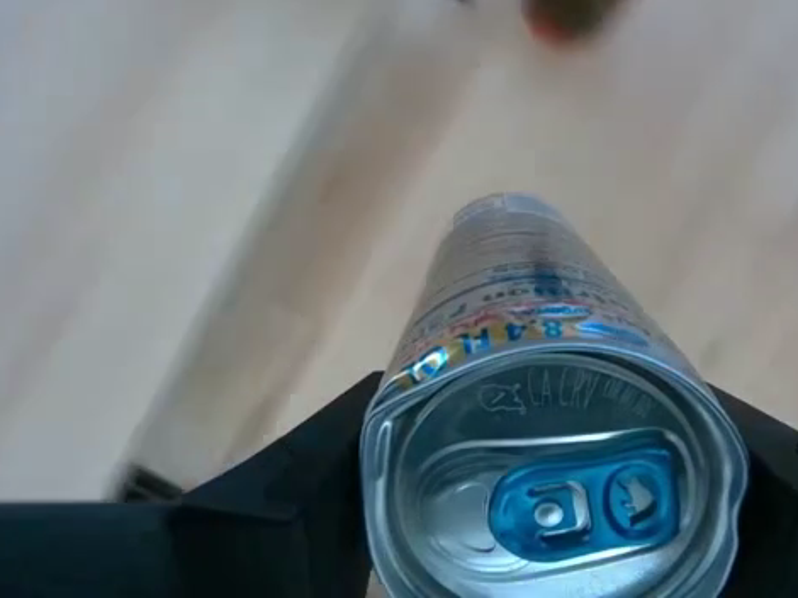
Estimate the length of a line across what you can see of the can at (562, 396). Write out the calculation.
True size ~ 4.3 cm
Endpoints: (374, 396), (713, 396)
Size in pixels = 713 - 374 = 339 px
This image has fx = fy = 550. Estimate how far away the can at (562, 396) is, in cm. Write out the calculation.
Depth = focal length * true size / size in pixels = 550 * 4.3 / 339 = 7.0 cm
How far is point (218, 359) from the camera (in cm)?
37.7
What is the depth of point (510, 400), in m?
0.070
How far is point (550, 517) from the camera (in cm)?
7.0
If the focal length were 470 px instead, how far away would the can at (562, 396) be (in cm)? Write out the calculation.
Depth = focal length * true size / size in pixels = 470 * 4.3 / 339 = 6.0 cm
